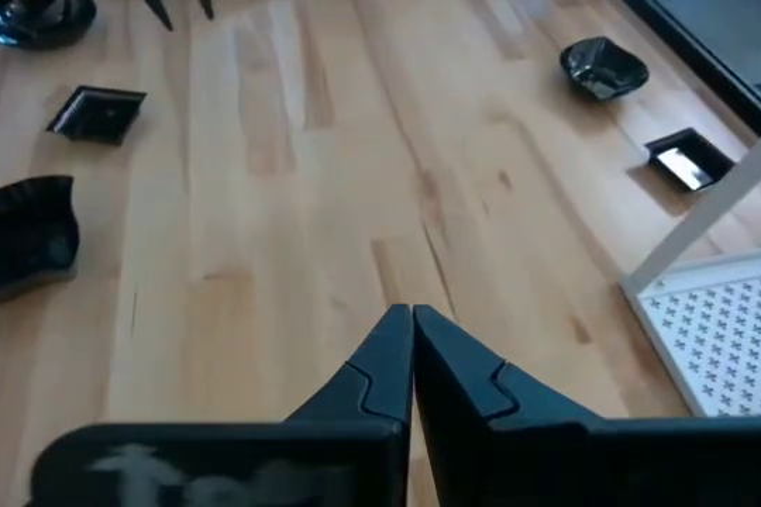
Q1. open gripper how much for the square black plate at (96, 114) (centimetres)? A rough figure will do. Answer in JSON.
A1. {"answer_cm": 7}

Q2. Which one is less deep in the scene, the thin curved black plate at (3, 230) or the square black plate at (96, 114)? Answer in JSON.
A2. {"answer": "thin curved black plate"}

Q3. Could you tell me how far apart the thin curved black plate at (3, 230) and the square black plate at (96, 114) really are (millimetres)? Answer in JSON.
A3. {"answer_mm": 133}

